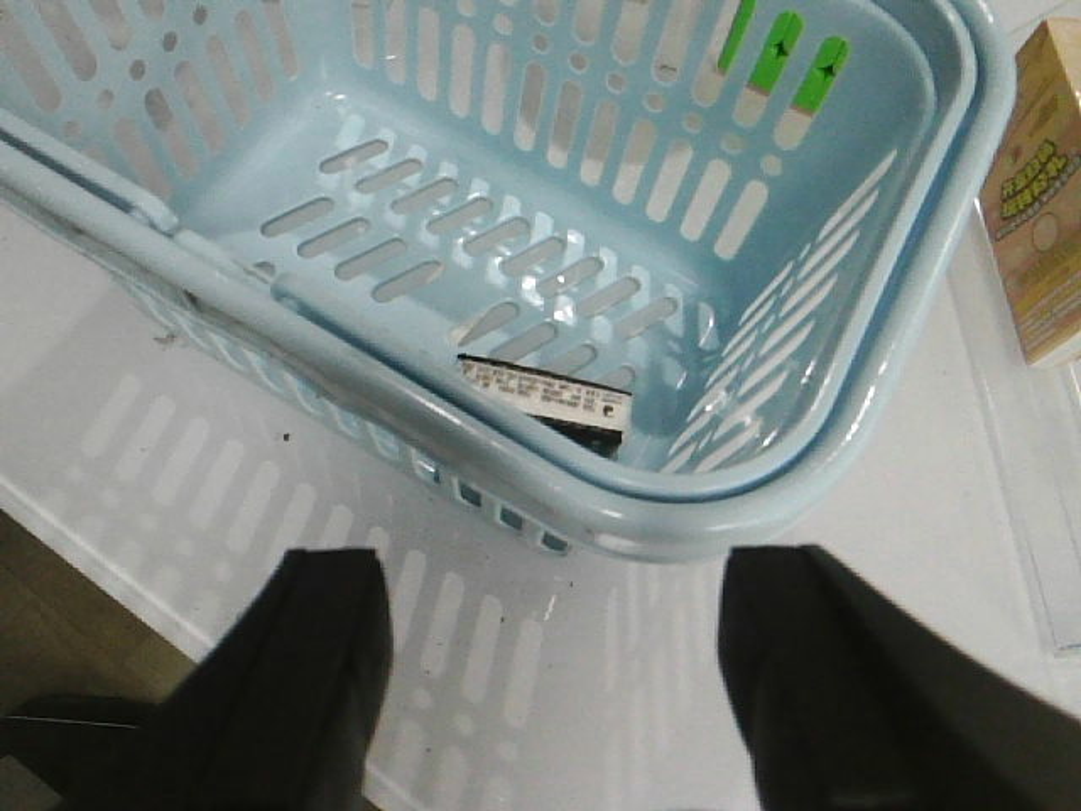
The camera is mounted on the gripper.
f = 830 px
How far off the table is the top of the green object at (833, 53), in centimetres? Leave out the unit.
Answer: 15.3
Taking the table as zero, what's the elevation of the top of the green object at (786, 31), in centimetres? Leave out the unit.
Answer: 15.1
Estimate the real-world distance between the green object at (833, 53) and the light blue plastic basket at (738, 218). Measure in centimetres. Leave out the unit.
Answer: 8.9
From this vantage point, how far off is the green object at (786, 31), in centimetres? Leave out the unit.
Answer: 30.7
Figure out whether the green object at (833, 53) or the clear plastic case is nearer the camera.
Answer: green object
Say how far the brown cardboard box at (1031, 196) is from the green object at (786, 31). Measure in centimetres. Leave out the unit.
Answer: 20.5
